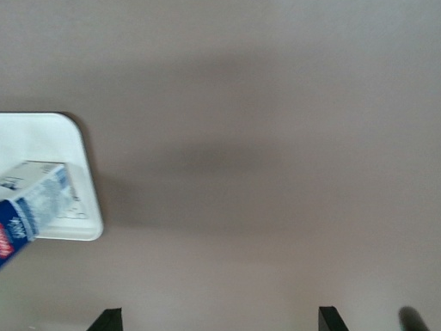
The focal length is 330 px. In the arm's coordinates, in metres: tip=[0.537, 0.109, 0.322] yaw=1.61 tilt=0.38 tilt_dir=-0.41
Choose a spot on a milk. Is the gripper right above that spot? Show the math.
Milk: at (4, 224)
Spot straight below the gripper: (272, 131)
Offset right in the image ≈ -0.317 m
Offset up in the image ≈ -0.088 m
Image right, in the arm's axes = (cos(yaw), sin(yaw)) = (cos(1.61), sin(1.61)) = (-0.039, 0.999)
Image up, in the arm's axes = (-sin(yaw), cos(yaw)) = (-0.999, -0.039)
Move = offset right · image right + offset up · image up = -0.317 · (-0.039, 0.999) + (-0.088) · (-0.999, -0.039) = (0.100, -0.313) m
New position = tip + move = (0.537, 0.109) + (0.100, -0.313) = (0.637, -0.204) m
Length of the move = √(0.100² + (-0.313)²) = 0.329 m
Lined up (within 0.02 m)? 0.329 ≥ 0.02, so no
